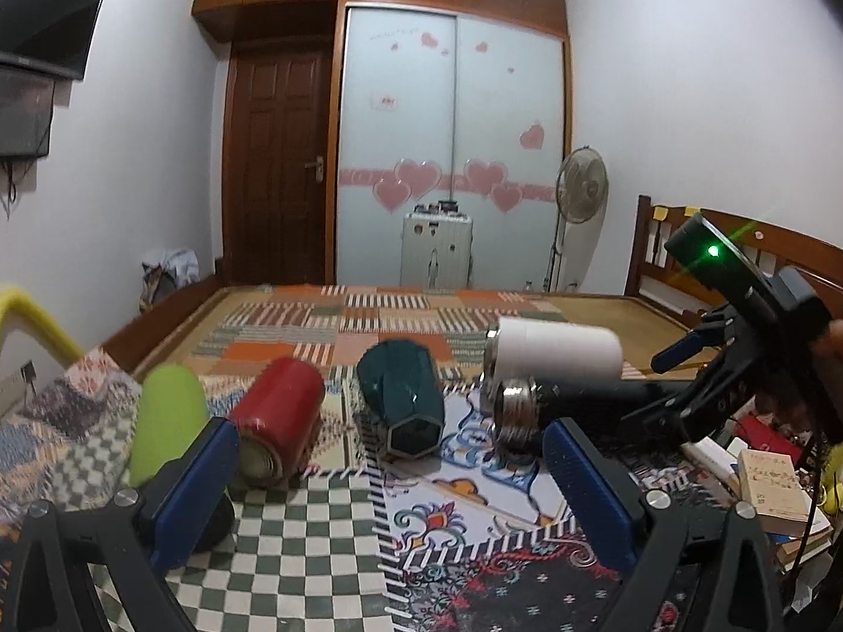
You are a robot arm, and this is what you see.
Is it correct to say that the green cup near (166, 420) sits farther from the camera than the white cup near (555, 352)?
no
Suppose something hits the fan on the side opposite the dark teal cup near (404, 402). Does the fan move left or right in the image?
left
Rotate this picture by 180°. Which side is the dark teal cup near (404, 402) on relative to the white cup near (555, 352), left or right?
right
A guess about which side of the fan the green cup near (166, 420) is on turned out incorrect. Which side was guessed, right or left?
right
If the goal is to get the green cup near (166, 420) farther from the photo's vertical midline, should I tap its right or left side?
right
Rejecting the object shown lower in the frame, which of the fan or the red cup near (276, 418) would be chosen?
the fan
